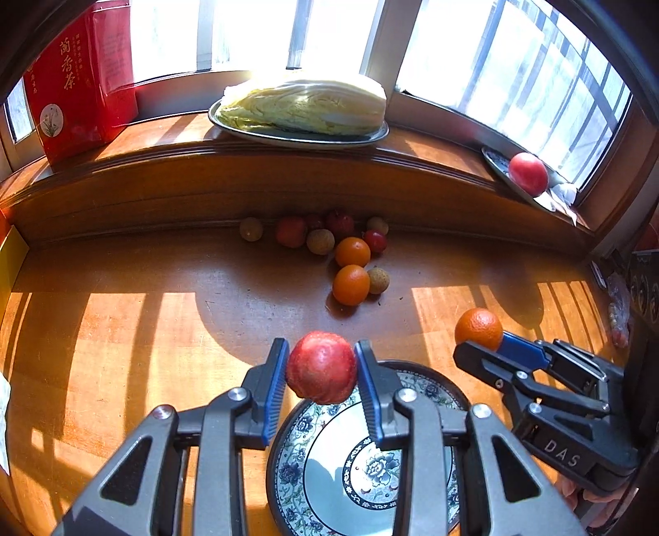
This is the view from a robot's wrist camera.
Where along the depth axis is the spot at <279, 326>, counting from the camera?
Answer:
20.7 cm.
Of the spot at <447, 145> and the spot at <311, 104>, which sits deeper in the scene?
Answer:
The spot at <447, 145>.
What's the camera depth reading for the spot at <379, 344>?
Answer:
21.2 cm.
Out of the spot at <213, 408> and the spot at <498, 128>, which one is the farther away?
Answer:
The spot at <498, 128>.
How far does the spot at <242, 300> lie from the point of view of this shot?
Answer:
21.4 cm.
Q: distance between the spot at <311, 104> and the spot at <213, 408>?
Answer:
20.6 cm.
